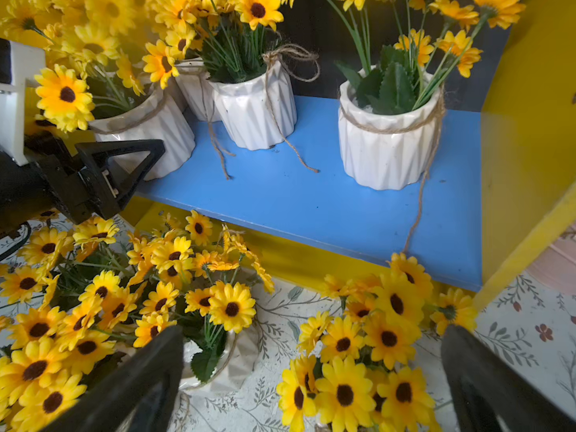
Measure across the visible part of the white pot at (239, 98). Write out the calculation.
Physical size ≈ 8.6 cm
Edges: (221, 120), (293, 98)
Apparent size = √((293 − 221)² + (120 − 98)²) = 75 px
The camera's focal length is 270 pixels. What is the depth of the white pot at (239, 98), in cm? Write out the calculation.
Depth = focal length × physical size / apparent size = 270 × 8.6 / 75 = 31.0 cm
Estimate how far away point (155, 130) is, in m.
0.303
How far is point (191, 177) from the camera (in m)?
0.323
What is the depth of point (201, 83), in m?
0.344
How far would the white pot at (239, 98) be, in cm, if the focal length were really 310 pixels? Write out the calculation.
Depth = focal length × physical size / apparent size = 310 × 8.6 / 75 = 35.5 cm
